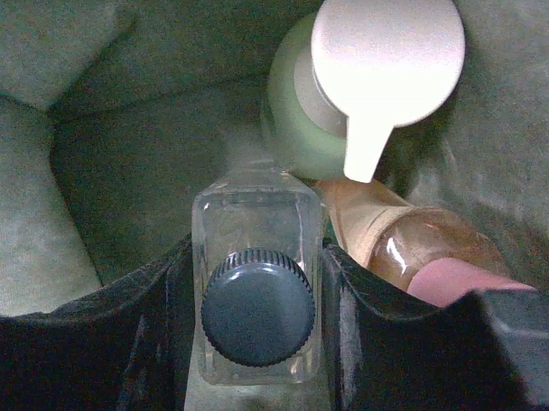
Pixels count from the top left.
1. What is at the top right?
It is a pale green container with a white lid that has a protruding tab.
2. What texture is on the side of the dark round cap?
The side of the cap has fine ridges all around it.
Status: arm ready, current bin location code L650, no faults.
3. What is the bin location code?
L650
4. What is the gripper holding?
A clear bottle with a dark cap
5. Depth estimate for the surface at (456, 158), please. [inches] Round it. Return JSON.
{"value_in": 6}
